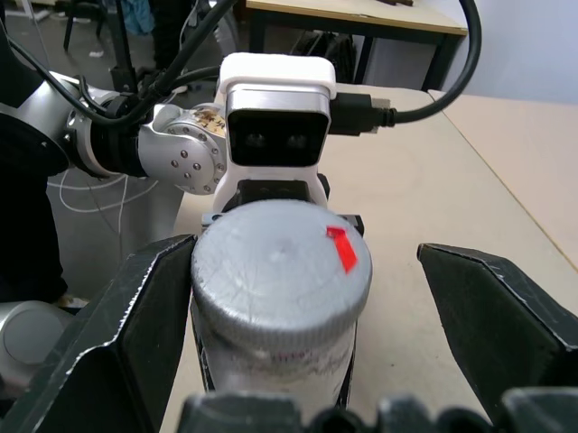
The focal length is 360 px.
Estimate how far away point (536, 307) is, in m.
0.063
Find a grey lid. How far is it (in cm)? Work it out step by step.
Position in the image: (274, 289)
Edges: (191, 275), (371, 275)
Span in the image = 371 − 191 = 180 px
Physical span ≈ 4.4 cm
Distance = focal length × physical span ÷ span in the image = 360 × 4.4 ÷ 180 = 8.8 cm
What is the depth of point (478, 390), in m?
0.077
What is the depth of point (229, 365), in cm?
8.6
